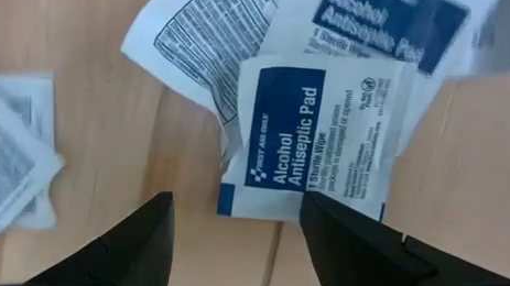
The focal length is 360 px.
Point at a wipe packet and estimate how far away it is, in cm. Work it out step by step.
Position in the image: (322, 103)
Opposite edges: (241, 126), (394, 151)
Size in the image = sqrt((394 - 241)**2 + (151 - 126)**2) = 155 px
Actual size ~ 4.5 cm
Depth = focal length * actual size / size in the image = 360 * 4.5 / 155 = 10.5 cm
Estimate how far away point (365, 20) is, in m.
0.098
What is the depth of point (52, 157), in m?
0.113
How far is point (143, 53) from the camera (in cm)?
10.5
